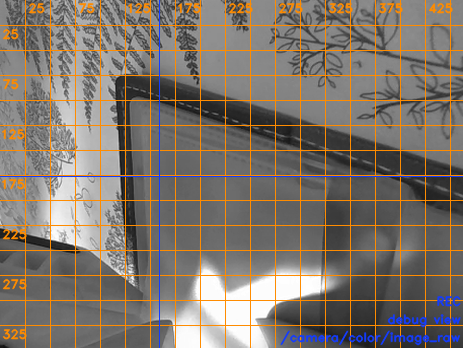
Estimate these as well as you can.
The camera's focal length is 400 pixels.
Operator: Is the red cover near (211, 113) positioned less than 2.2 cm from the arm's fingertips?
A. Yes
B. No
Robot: B
